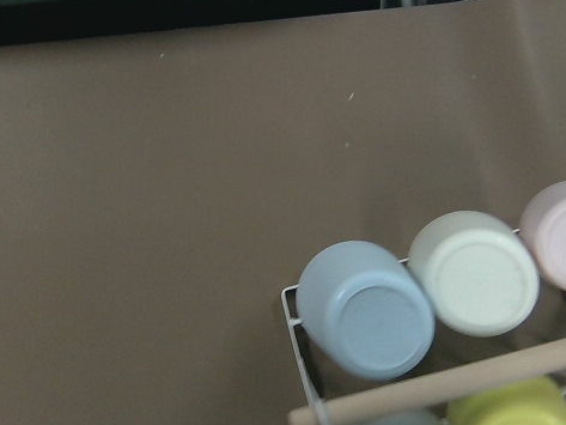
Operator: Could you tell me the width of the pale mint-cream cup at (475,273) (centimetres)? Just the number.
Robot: 5.8
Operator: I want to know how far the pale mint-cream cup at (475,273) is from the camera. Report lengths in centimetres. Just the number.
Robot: 29.0
